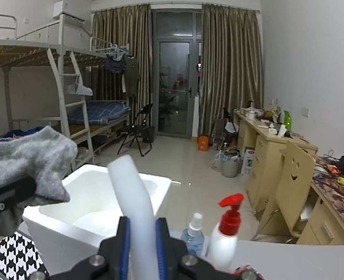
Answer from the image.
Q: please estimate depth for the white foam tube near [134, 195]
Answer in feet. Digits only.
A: 0.4
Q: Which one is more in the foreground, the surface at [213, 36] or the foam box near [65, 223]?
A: foam box near [65, 223]
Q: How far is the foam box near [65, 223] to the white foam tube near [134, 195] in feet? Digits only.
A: 0.4
